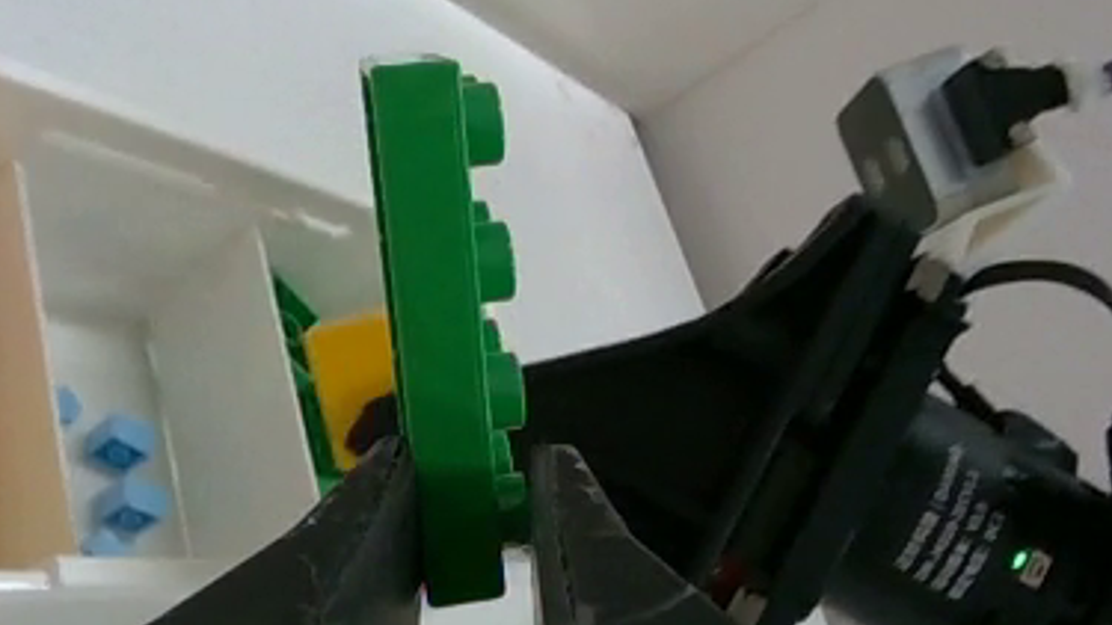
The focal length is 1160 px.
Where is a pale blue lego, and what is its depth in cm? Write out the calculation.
Location: (128, 505)
Opposite edges: (95, 524), (164, 490)
Size in pixels = sqrt((164 - 95)^2 + (524 - 490)^2) = 77 px
Physical size: about 2.3 cm
Depth = focal length * physical size / size in pixels = 1160 * 2.3 / 77 = 34.6 cm
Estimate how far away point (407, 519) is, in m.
0.124
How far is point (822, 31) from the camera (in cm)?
94.3
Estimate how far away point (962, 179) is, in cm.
27.2
